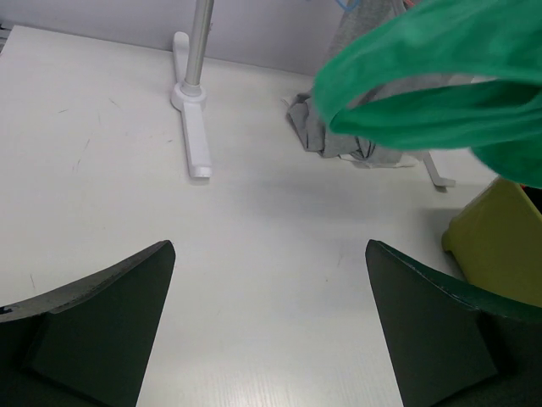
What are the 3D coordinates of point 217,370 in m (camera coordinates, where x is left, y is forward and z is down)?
(0.060, 0.354, 0.173)

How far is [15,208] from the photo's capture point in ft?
1.285

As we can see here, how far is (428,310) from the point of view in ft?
0.302

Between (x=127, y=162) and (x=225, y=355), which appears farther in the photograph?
(x=127, y=162)

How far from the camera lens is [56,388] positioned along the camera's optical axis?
0.234 ft

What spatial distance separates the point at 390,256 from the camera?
0.122 m

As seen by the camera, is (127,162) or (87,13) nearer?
(127,162)

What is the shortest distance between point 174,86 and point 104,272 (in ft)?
1.737

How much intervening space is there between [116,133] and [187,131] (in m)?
0.106

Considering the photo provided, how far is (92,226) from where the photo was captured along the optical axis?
406mm

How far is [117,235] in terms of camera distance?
1.343 ft

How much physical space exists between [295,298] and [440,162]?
464mm

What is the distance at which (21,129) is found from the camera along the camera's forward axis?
457 millimetres

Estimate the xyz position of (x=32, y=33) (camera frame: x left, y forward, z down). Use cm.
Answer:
(42.3, 57.8, -30.8)

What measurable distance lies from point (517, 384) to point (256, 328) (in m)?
0.355

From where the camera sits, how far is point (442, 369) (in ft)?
0.276

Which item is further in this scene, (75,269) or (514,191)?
(514,191)

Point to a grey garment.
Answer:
(334, 131)
